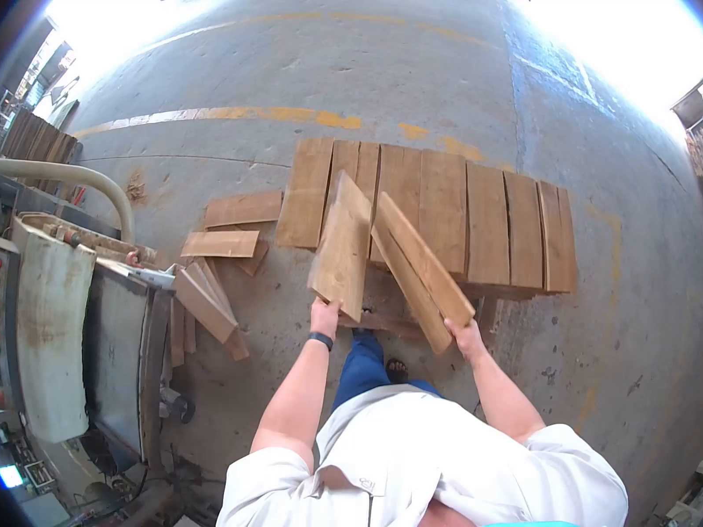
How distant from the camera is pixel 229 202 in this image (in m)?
1.553

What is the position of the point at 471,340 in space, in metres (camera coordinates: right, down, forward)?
(0.278, 0.178, 0.569)

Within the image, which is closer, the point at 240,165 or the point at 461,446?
the point at 461,446

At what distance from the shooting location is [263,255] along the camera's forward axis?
149.7cm

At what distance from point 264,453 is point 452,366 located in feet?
4.307

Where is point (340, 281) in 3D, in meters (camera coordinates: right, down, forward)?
(-0.028, 0.044, 0.679)

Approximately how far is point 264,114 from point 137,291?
1.624 metres

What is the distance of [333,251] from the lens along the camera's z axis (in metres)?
0.702

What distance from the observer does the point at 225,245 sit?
143.9cm

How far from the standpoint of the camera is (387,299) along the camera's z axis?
4.664 feet

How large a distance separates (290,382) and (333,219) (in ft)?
1.504

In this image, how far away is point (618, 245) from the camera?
4.930 ft

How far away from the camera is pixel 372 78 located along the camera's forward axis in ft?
5.727

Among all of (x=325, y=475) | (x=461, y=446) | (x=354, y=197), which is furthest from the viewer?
(x=354, y=197)

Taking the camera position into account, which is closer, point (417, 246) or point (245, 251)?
point (417, 246)

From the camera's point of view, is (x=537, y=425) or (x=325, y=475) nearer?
(x=325, y=475)

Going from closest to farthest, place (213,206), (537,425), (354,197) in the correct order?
1. (537,425)
2. (354,197)
3. (213,206)

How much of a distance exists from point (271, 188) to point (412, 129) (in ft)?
3.323

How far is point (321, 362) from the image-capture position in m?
0.525

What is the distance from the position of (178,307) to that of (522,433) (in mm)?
1639

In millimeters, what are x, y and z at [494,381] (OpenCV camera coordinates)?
(299, 246, 472)

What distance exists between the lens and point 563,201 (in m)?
1.020

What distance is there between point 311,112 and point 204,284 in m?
1.347
